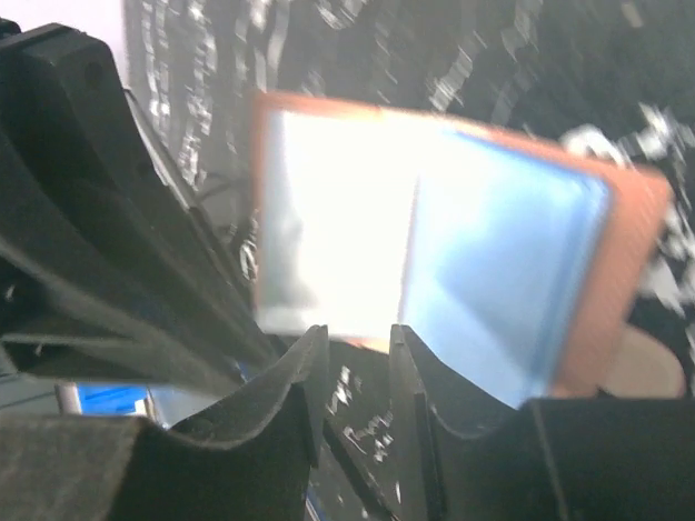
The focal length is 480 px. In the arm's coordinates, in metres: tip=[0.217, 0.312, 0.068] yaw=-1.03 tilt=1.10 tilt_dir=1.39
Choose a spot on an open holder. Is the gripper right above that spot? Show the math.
Open holder: pixel (498, 256)
Where the gripper would land: (456, 308)
Gap right in the image ≈ 0.018 m
Gap up in the image ≈ 0.022 m
Image right, in the arm's axes = (cos(yaw), sin(yaw)) = (cos(-1.03), sin(-1.03)) = (0.515, -0.857)
Image up, in the arm's axes = (-sin(yaw), cos(yaw)) = (0.857, 0.515)
Move = gap right × image right + gap up × image up = 0.018 × (0.515, -0.857) + 0.022 × (0.857, 0.515) = (0.028, -0.004) m
Target = tip + move = (0.217, 0.312) + (0.028, -0.004) = (0.245, 0.308) m
Length of the move = √(0.028² + (-0.004)²) = 0.028 m
Lined up (within 0.02 m)? 0.028 ≥ 0.02, so no
